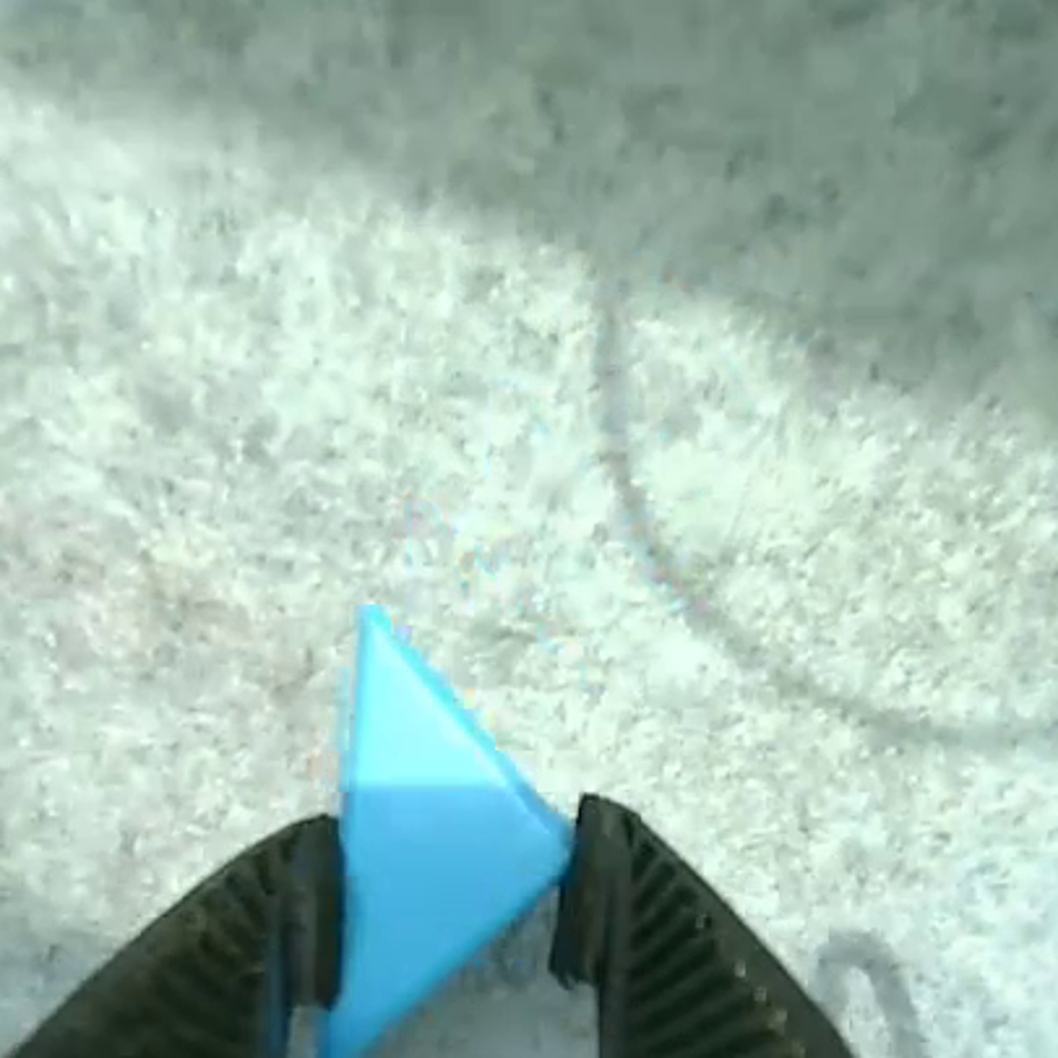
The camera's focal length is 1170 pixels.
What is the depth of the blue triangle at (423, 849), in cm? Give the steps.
Real size ~ 2.4 cm
Opposite edges: (339, 843), (566, 861)
Apparent size = sqrt((566 - 339)**2 + (861 - 843)**2) = 228 px
Distance = focal length * real size / apparent size = 1170 * 2.4 / 228 = 12.3 cm
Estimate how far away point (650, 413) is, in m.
0.14
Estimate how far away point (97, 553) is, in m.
0.14
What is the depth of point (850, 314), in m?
0.14
